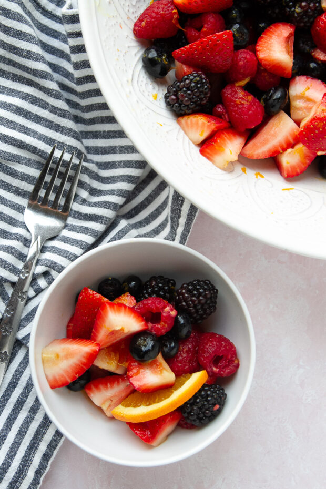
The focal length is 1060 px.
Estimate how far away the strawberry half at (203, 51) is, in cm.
60.1
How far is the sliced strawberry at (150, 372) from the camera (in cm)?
61.0
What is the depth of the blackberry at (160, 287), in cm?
62.9
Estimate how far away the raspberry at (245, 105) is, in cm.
61.2
